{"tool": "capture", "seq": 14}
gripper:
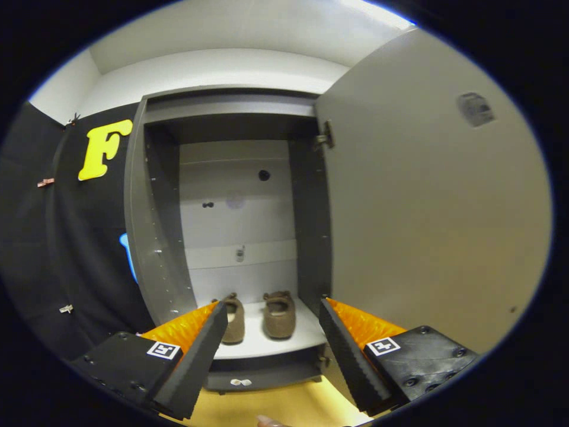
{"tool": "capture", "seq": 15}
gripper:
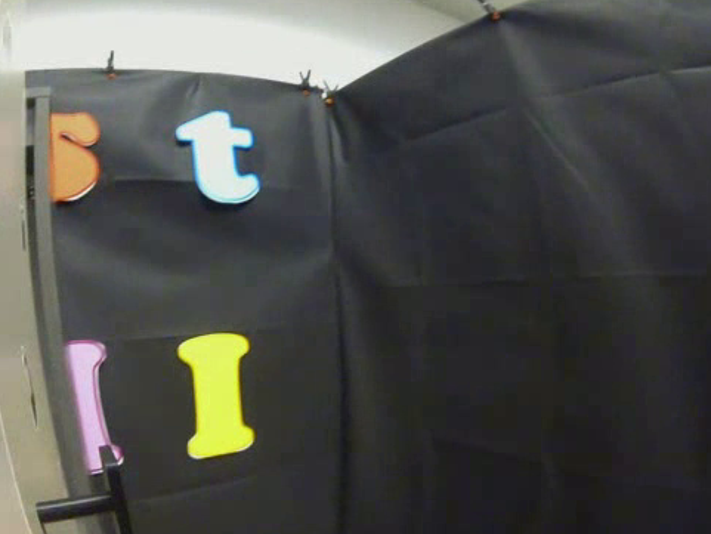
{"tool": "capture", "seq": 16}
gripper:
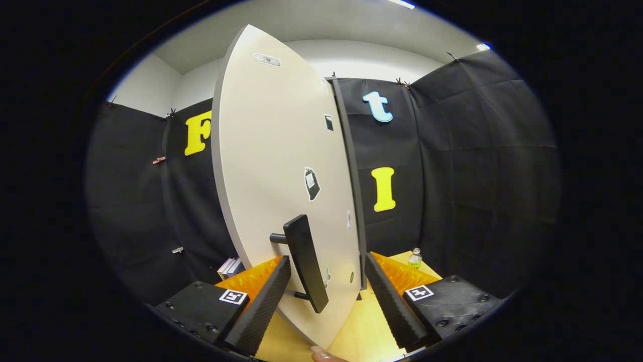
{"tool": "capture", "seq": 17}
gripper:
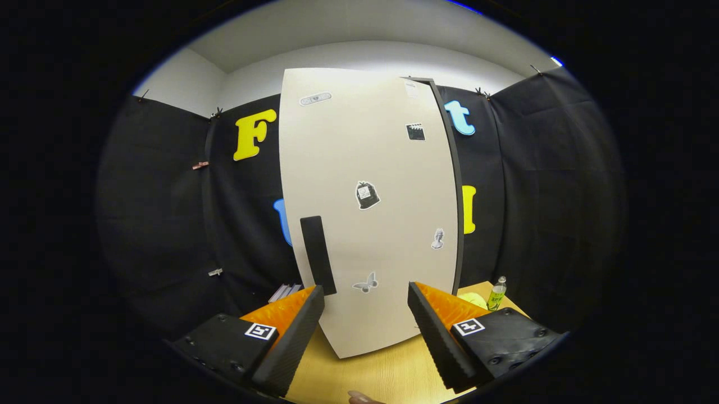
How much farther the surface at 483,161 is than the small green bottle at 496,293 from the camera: 15.4 inches.
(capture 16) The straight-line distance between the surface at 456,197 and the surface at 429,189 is 9.7 inches.
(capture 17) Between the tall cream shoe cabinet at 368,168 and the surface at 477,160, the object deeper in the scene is the surface at 477,160.
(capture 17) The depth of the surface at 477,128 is 34.6 inches.
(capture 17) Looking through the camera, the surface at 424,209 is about 13.7 inches away.
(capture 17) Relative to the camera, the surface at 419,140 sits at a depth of 13.4 inches.
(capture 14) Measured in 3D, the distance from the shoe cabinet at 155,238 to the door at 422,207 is 16.7 inches.
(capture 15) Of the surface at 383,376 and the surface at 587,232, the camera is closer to the surface at 587,232.
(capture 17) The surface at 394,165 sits 12.6 inches from the camera.
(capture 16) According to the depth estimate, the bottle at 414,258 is 23.3 inches from the camera.
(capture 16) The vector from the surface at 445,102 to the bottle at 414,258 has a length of 40.5 inches.
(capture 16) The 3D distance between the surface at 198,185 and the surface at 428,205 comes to 58.8 inches.
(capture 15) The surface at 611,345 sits 27.5 inches from the camera.
